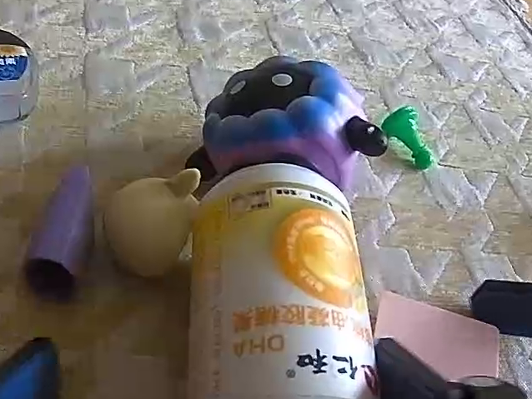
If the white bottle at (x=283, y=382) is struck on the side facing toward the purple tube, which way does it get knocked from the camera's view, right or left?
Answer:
right
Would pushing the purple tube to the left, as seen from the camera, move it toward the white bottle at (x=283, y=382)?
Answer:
no
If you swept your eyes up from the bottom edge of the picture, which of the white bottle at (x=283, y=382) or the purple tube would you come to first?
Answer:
the white bottle
